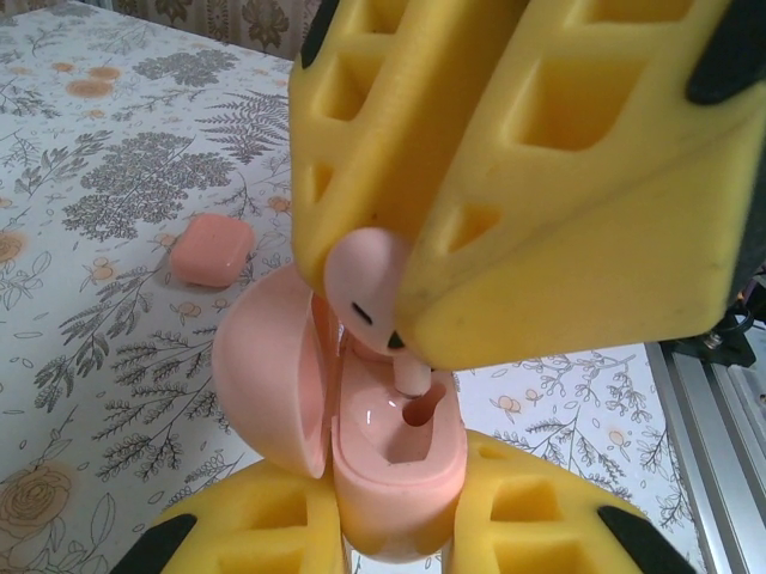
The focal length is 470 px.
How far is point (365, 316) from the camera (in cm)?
5.8
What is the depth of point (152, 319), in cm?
27.3
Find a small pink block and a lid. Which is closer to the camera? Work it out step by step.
Small pink block: at (208, 256), depth ≈ 29.5 cm
Lid: at (278, 337), depth ≈ 6.5 cm
Depths: 6.5 < 29.5
Answer: lid
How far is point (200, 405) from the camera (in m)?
0.241
